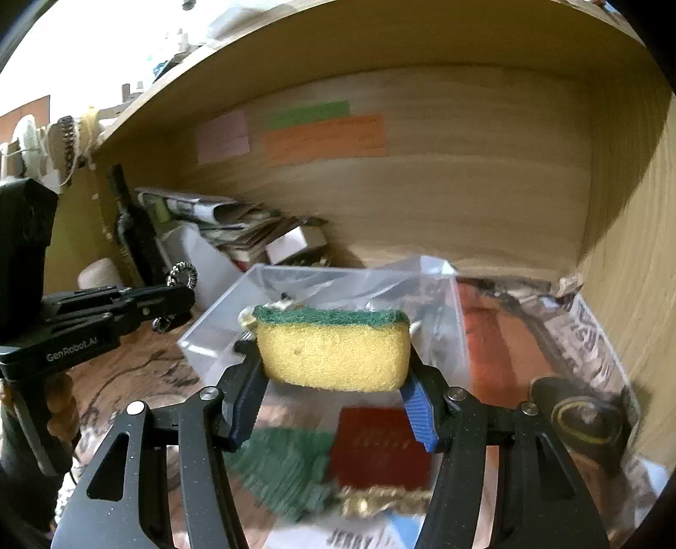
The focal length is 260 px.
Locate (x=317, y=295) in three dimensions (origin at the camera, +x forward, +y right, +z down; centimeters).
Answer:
(37.0, -2.0, 2.3)

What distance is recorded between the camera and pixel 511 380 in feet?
0.694

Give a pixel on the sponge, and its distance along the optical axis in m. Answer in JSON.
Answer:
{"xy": [333, 352], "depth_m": 0.085}

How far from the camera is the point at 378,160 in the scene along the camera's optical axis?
0.344 meters

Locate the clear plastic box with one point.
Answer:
(219,321)

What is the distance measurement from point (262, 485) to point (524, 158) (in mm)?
460

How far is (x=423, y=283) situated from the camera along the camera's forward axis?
11.45 inches

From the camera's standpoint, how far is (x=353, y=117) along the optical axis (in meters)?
0.322

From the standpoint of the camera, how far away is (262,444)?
176mm

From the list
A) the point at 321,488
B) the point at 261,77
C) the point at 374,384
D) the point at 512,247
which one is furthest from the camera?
the point at 512,247

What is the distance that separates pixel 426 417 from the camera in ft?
0.228

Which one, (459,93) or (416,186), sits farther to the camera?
(416,186)

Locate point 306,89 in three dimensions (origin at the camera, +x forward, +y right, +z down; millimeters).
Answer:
(319, -39, -289)

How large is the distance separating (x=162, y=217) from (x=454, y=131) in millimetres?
467

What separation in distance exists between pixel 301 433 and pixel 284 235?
0.935ft

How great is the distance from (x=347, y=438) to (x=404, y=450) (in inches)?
1.79

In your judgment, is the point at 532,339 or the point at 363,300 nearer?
the point at 532,339

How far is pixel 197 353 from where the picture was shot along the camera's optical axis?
21.4 cm

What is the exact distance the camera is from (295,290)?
14.22 inches
